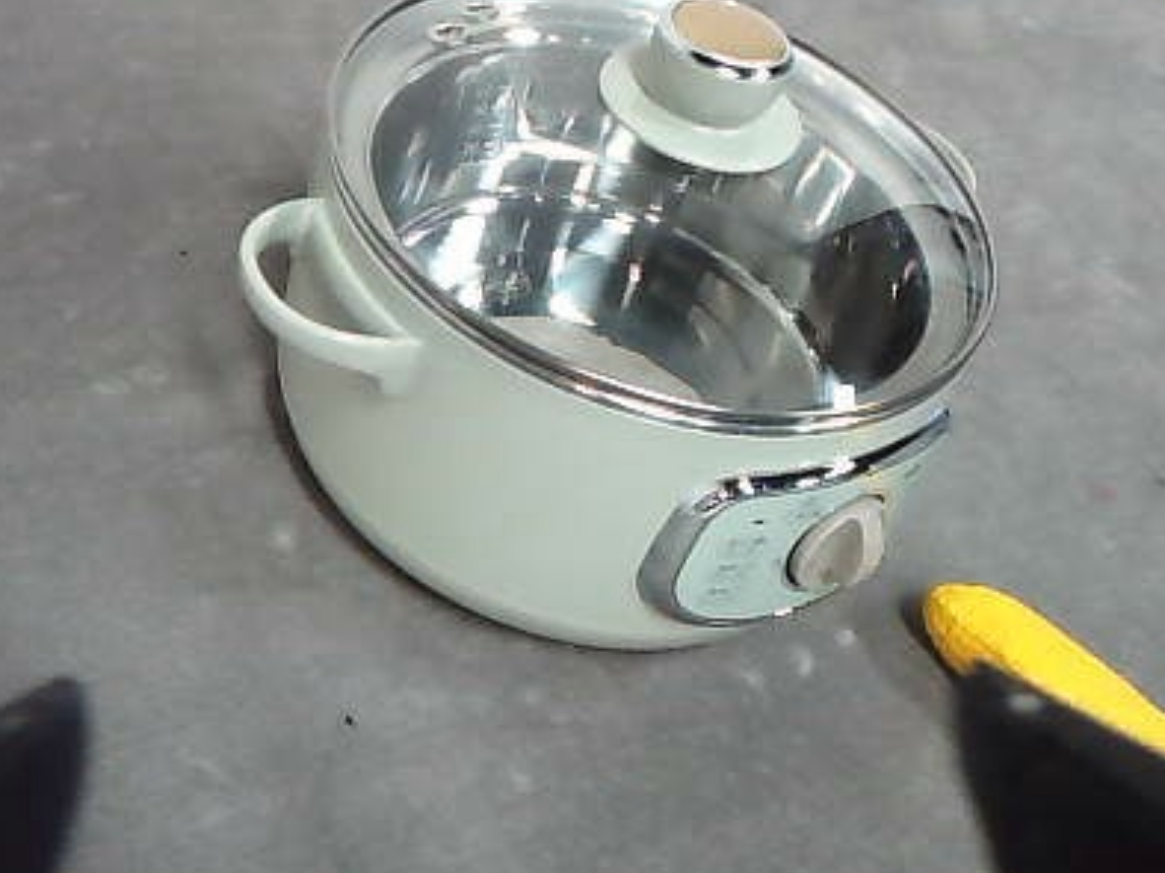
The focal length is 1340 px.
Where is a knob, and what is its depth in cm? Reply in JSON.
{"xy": [841, 551], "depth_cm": 42.9}
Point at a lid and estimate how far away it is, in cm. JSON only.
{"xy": [829, 264], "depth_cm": 54.1}
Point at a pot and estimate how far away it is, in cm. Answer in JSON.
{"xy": [631, 309], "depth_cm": 57.6}
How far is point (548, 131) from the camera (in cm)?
53.7
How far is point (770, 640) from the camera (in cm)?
51.4
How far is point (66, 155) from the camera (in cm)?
60.1
